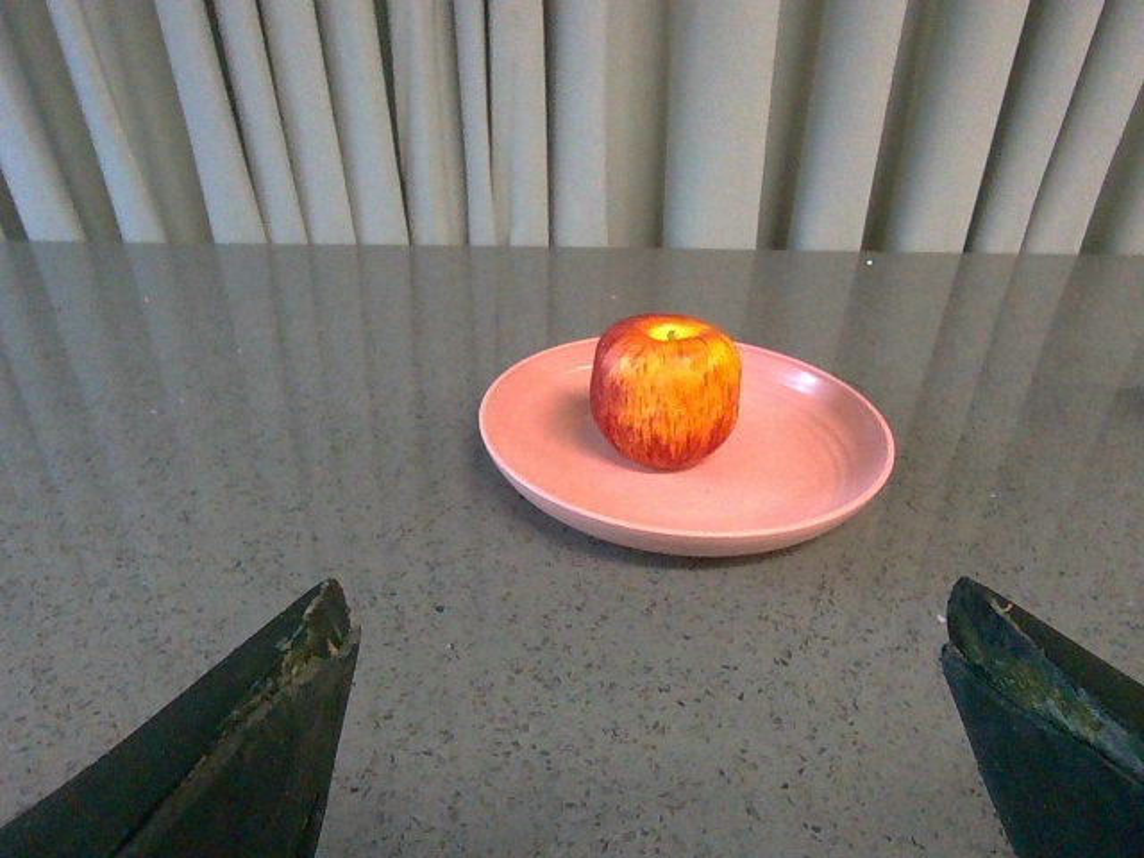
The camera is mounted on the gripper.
Measured across, the apple comes to 6.7 centimetres.
Taking depth into account, the plate @ (805, 460) and the apple @ (665, 370) are 9.3 centimetres apart.
In camera coordinates, the plate has a depth of 34.7 centimetres.
The camera is separated from the apple by 30.5 centimetres.
